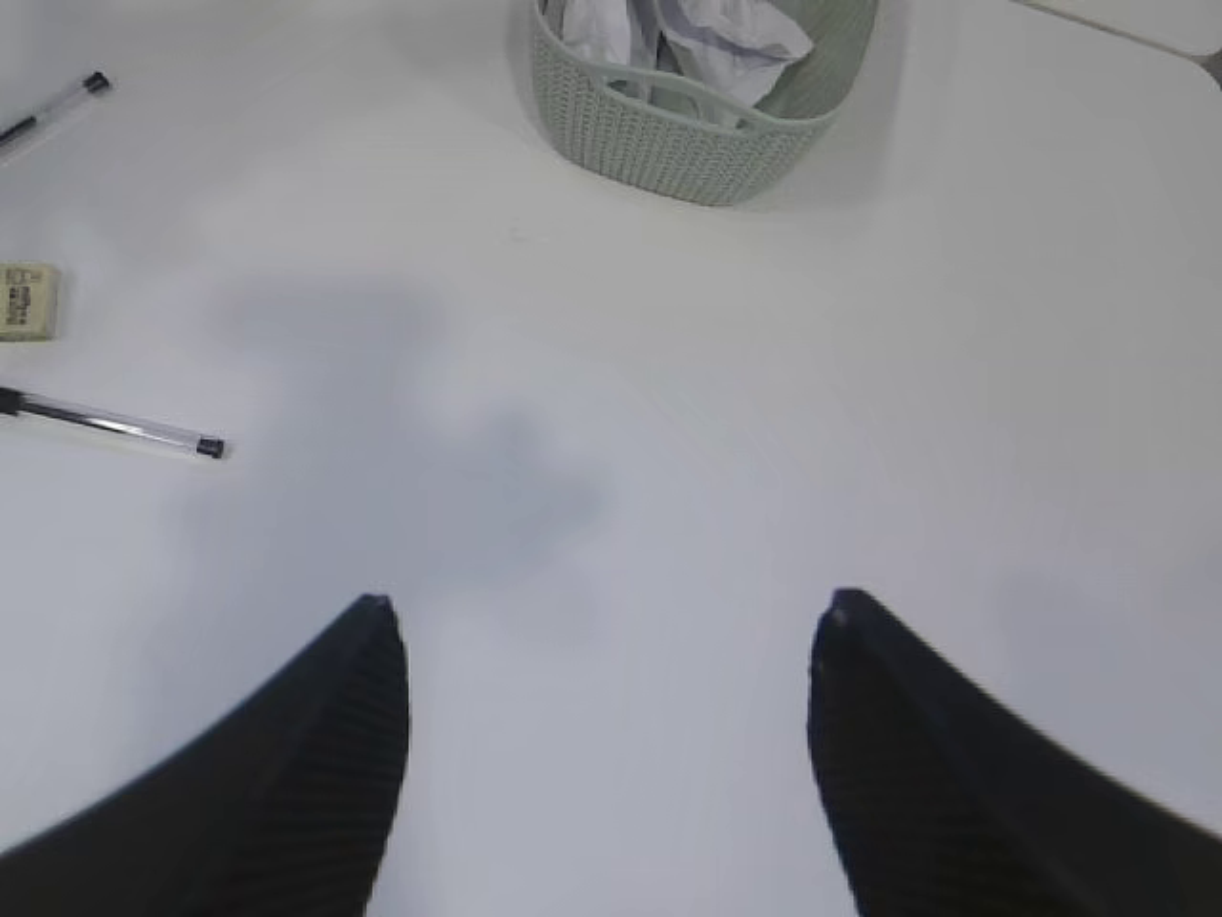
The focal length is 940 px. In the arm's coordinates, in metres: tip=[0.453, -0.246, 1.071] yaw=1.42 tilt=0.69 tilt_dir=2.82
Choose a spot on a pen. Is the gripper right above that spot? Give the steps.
Pen: pixel (105, 425)
Where the gripper would land: (499, 652)
Error right in the image ≈ -0.165 m
Error up in the image ≈ 0.095 m
Image right, in the arm's axes = (cos(yaw), sin(yaw)) = (cos(1.42), sin(1.42)) = (0.150, 0.989)
Image up, in the arm's axes = (-sin(yaw), cos(yaw)) = (-0.989, 0.150)
Move = error right × image right + error up × image up = -0.165 × (0.150, 0.989) + 0.095 × (-0.989, 0.150) = (-0.119, -0.149) m
Target = tip + move = (0.453, -0.246) + (-0.119, -0.149) = (0.334, -0.395) m
Length of the move = √((-0.119)² + (-0.149)²) = 0.191 m
Lined up (within 0.02 m)? 0.191 ≥ 0.02, so no
